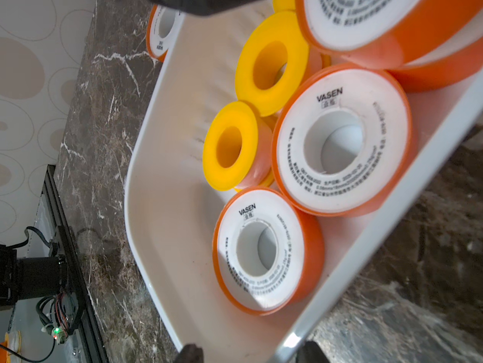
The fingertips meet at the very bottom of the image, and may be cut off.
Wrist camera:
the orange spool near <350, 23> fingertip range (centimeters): 12.4
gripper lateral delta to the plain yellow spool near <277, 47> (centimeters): right: 1.6
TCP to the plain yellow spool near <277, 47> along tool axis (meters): 0.121
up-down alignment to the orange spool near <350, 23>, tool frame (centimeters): up: 10.3
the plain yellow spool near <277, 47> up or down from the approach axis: up
